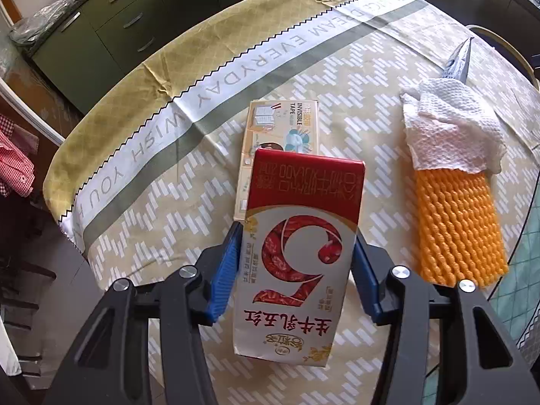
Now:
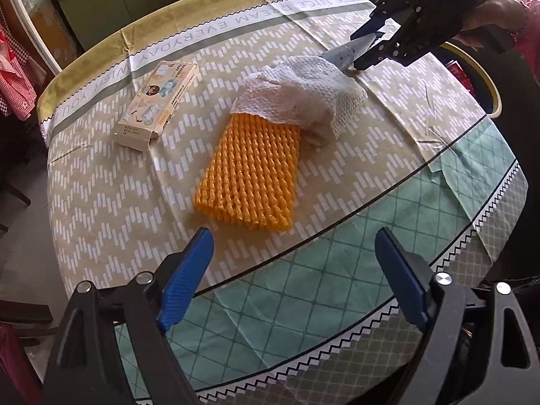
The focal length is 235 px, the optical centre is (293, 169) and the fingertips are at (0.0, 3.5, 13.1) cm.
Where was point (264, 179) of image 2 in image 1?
[487, 238]
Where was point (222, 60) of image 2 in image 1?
[338, 89]
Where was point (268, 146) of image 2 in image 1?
[477, 202]
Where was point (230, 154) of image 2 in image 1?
[448, 224]
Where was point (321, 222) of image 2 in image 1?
[508, 253]
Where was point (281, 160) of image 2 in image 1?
[490, 213]
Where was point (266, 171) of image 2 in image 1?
[486, 230]
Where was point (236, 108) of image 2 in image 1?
[422, 162]
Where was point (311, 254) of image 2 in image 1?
[507, 283]
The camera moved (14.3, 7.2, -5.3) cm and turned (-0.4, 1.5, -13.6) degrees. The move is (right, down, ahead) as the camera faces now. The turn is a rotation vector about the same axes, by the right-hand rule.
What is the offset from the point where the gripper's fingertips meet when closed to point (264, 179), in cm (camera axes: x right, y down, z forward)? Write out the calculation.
Same point in image 1: (487, 238)
Lens distortion: too large to triangulate
Estimated depth ≈ 17.8 cm
Right of the camera = (x - centre x) * depth / focal length = (264 - 293) * 17.8 / 235 = -2.2 cm
Down from the camera = (y - centre y) * depth / focal length = (179 - 169) * 17.8 / 235 = 0.8 cm
From the fingertips = (right, down, depth) - fingertips = (-2.2, 0.8, 17.8) - (0.0, 3.5, 13.1) = (-2.2, -2.7, 4.7) cm
Between the fingers? no
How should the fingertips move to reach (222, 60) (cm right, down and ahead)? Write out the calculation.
Same point in image 1: (338, 89)
Lens distortion: too large to triangulate
Estimated depth ≈ 26.2 cm
Right of the camera ≈ -8.9 cm
Down from the camera ≈ -13.8 cm
From the fingertips = (right, down, depth) - fingertips = (-8.9, -13.8, 26.2) - (0.0, 3.5, 13.1) = (-8.9, -17.3, 13.1) cm
Between the fingers? no
